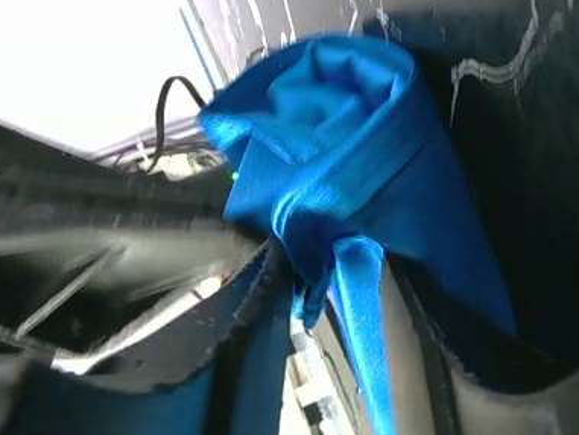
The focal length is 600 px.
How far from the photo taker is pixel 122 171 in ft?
0.496

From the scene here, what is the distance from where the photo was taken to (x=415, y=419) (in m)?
0.080

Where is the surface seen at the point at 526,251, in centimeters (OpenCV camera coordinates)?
(4.3, 0.6, 10.6)

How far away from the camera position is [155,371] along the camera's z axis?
7.1cm

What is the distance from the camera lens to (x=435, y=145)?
11.6 cm

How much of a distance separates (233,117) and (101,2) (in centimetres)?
61.5

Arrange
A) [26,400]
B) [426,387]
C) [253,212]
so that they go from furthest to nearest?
[253,212]
[426,387]
[26,400]

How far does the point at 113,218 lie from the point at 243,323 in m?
0.066

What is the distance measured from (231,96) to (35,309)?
0.083m

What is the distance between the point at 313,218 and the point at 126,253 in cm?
5.9

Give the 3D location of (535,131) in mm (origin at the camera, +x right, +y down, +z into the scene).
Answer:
(38, -13, 89)

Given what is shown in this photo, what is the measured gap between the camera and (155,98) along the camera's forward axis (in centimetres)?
83.5

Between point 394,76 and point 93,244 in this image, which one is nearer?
point 394,76

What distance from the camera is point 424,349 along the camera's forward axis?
79 millimetres

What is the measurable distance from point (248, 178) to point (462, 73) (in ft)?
0.183

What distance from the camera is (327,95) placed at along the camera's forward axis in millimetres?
137

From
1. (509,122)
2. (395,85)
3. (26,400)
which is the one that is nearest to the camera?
(26,400)

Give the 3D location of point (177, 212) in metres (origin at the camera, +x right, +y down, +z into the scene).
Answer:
(-0.027, -0.002, 0.147)

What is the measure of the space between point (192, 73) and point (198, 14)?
297mm

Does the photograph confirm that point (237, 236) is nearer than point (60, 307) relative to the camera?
Yes

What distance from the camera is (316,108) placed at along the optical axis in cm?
13.6

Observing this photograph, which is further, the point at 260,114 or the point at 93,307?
the point at 93,307

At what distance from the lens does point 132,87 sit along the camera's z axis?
0.805m
